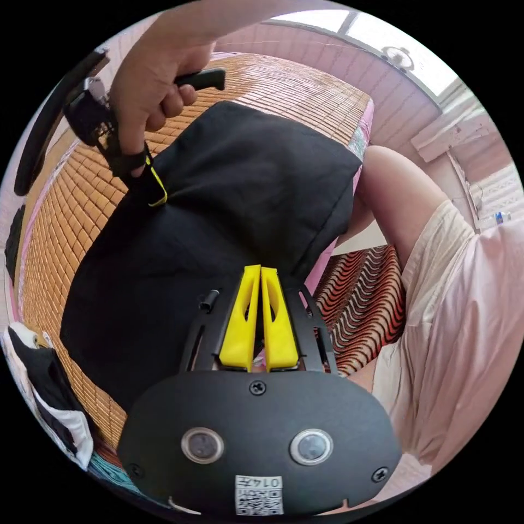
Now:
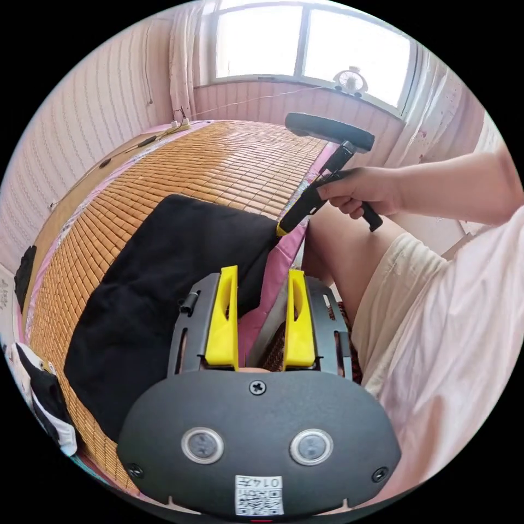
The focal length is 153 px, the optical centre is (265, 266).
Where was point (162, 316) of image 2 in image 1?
[231, 231]
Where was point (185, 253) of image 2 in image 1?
[257, 159]
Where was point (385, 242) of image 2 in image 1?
[434, 204]
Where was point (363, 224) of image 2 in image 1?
[417, 184]
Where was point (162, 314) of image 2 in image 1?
[231, 227]
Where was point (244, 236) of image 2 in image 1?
[325, 158]
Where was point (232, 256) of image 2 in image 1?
[316, 173]
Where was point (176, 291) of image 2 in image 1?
[250, 199]
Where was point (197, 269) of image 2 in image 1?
[277, 178]
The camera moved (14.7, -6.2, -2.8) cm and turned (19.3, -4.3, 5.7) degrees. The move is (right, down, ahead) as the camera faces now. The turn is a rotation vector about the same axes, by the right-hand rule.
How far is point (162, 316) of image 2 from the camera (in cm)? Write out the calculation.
Same point in image 1: (231, 231)
Lens distortion: too large to triangulate
Estimated depth ≈ 22.0 cm
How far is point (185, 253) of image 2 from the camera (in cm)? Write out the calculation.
Same point in image 1: (257, 159)
Lens distortion: too large to triangulate
Estimated depth ≈ 27.5 cm
